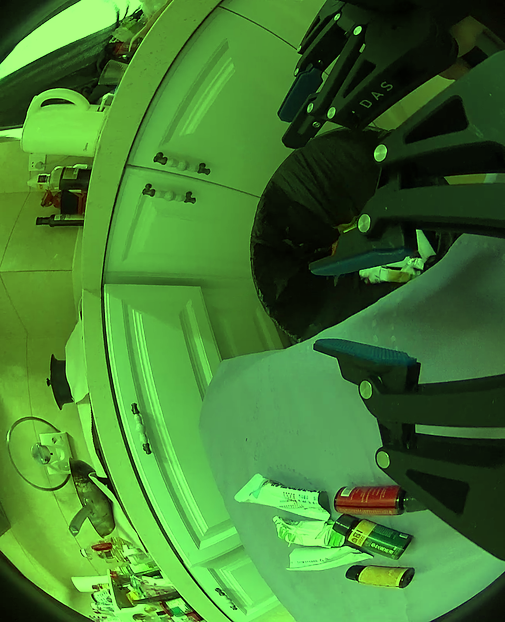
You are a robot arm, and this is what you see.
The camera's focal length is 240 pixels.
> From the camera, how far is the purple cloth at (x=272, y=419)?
21 cm
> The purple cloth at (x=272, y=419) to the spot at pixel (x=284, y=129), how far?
50 cm
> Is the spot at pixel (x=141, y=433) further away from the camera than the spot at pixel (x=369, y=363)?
yes
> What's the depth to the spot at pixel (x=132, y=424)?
43 cm
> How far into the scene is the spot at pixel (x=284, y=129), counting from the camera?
39 cm
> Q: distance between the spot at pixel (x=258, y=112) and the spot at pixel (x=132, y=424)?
69 cm
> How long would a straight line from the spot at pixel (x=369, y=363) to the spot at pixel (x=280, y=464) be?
18 cm
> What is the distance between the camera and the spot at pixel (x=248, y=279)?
89 cm
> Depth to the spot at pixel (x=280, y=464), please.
20 cm
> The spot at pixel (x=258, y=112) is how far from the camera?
34 cm
